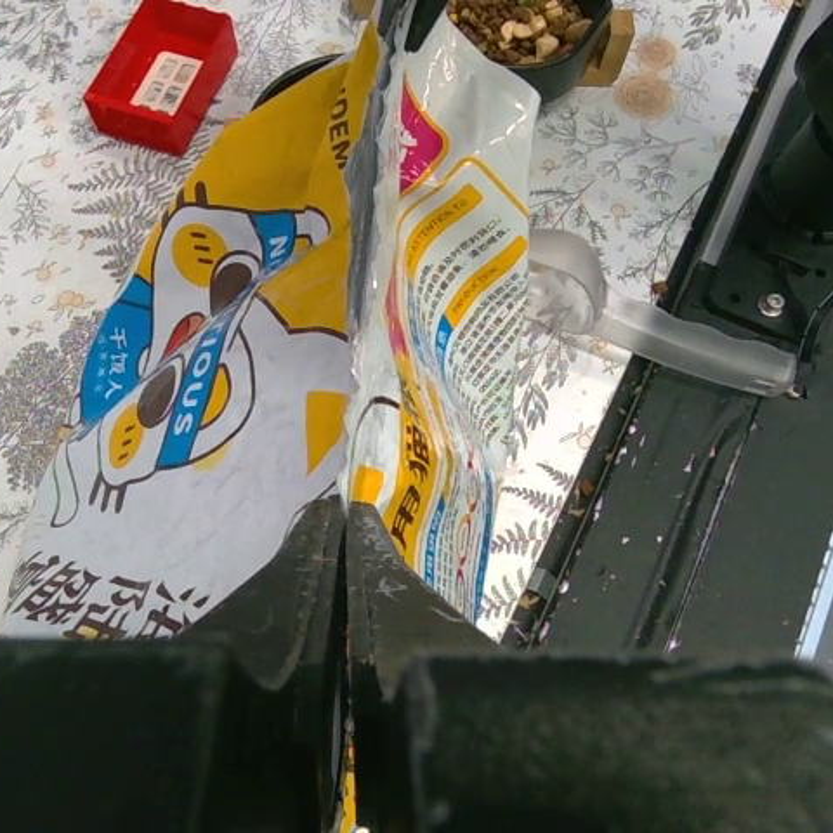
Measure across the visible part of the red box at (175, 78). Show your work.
True span ≈ 7.5 cm
Endpoints: (115, 47), (213, 99)
Span in the image = √((213 - 115)² + (99 - 47)²) = 111 px
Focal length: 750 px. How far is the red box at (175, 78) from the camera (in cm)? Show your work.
Distance = focal length × true span / span in the image = 750 × 7.5 / 111 = 50.7 cm
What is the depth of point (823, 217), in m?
0.429
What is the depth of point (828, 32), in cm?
36.1
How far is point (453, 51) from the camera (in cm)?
23.5
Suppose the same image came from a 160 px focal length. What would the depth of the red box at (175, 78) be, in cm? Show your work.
Distance = focal length × true span / span in the image = 160 × 7.5 / 111 = 10.8 cm
